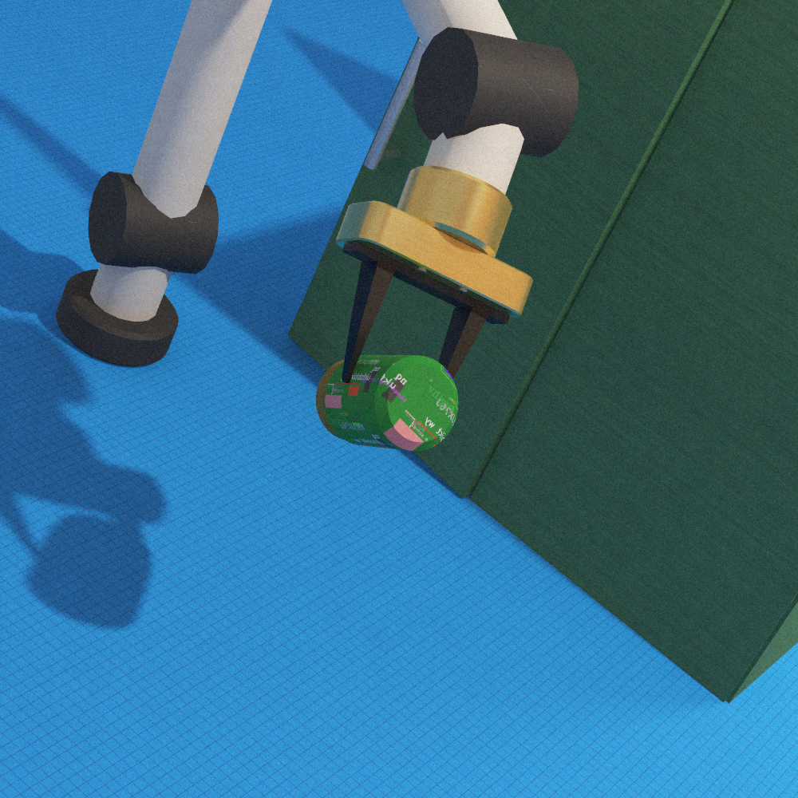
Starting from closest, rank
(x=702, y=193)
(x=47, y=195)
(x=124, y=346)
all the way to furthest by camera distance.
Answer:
(x=702, y=193) < (x=124, y=346) < (x=47, y=195)

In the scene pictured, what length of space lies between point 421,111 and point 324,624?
1.310ft

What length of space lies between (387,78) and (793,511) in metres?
1.048

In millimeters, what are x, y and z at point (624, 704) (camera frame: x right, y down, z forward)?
(179, 242, 1473)

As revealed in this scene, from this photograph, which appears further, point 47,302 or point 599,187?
point 47,302

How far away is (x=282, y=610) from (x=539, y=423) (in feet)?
0.976

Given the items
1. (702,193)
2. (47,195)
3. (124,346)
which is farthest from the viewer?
(47,195)

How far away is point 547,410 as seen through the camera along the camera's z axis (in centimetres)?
155.6

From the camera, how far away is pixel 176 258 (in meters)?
1.541

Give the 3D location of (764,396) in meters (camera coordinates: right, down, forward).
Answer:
(0.283, -0.002, 1.440)

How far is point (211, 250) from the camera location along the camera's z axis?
1.548 m

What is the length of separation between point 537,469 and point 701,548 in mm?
159

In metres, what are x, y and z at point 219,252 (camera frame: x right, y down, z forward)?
(-0.175, -0.142, 1.800)

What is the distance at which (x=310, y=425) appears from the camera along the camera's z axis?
5.310 ft

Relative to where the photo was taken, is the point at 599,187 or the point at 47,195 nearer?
the point at 599,187

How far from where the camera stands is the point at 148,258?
1.529 m

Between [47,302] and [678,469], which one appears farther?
[47,302]

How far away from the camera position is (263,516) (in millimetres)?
1486

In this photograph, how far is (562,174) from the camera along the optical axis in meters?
1.490

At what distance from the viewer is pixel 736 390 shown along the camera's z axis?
4.764ft

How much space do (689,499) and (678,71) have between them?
0.343 meters

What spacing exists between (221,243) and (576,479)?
18.47 inches

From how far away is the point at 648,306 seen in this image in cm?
147.8
